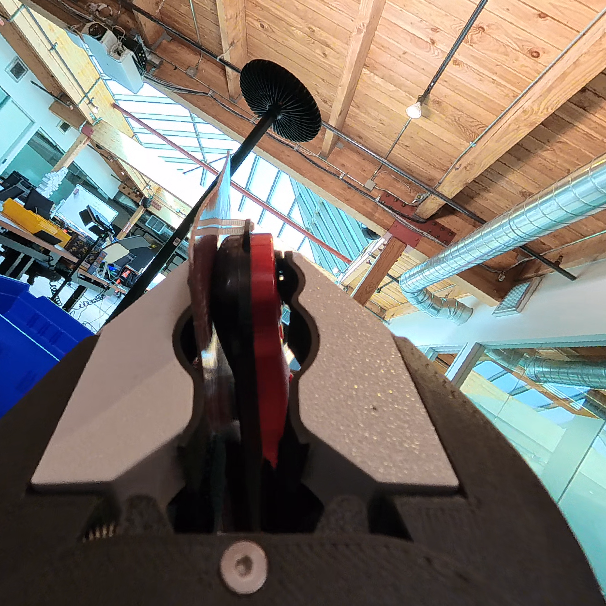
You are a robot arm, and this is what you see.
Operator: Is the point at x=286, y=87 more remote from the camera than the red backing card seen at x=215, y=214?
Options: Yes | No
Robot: Yes
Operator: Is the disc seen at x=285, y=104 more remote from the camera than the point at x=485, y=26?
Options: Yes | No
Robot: No
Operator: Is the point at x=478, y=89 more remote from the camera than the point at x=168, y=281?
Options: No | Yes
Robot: Yes
